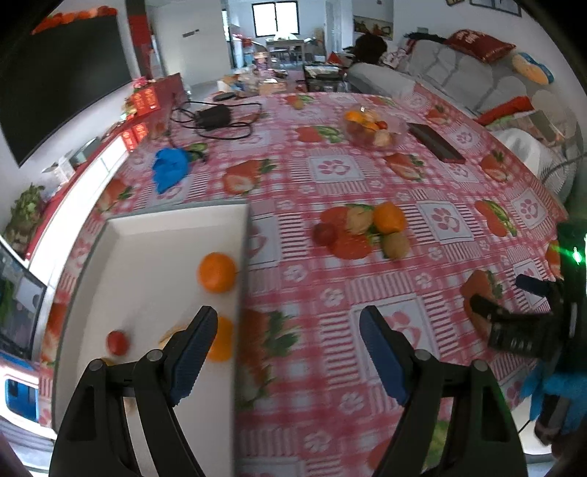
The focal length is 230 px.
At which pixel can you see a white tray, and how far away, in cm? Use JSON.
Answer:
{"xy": [154, 242], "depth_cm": 24.2}

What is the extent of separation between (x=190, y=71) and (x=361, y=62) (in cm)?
331.2

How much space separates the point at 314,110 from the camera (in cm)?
46.4

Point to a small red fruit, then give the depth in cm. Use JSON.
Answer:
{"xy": [117, 342], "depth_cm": 15.0}

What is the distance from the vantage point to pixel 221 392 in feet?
0.477

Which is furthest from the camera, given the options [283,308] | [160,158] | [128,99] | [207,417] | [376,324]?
[128,99]

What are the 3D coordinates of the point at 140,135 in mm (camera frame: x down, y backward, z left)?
(-1086, -1597, 1392)

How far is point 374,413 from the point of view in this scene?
130 millimetres

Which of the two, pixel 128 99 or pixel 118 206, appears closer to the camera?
pixel 118 206

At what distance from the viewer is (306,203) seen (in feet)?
0.873

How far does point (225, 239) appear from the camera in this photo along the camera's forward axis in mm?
237

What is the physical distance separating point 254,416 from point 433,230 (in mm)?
268

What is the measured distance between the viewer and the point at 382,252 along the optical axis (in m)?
0.217

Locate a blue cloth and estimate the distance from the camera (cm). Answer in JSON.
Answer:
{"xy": [170, 170], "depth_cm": 32.5}

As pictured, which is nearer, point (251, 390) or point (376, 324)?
point (376, 324)

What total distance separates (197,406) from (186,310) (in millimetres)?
88

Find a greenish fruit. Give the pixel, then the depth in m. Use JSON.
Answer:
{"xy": [396, 243], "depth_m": 0.198}

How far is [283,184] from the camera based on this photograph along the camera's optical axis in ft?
0.953

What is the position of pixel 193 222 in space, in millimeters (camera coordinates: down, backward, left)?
(-32, -247, 110)

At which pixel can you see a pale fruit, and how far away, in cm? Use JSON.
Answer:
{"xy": [358, 219], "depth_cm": 21.7}

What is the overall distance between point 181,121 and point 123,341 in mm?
587

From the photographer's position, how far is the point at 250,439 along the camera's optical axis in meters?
0.124
